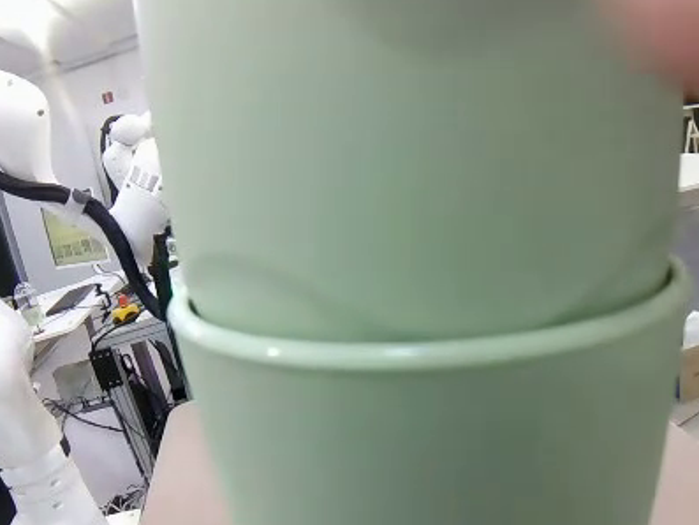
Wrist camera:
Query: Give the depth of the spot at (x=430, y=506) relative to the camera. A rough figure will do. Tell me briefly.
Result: Depth: 3 inches.
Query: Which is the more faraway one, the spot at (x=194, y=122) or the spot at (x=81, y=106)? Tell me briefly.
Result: The spot at (x=81, y=106) is farther.
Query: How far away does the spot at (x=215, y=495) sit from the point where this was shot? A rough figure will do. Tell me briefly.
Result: The camera is 28 inches from the spot at (x=215, y=495).
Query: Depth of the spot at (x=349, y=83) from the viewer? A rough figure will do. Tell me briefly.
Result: Close to 2 inches.
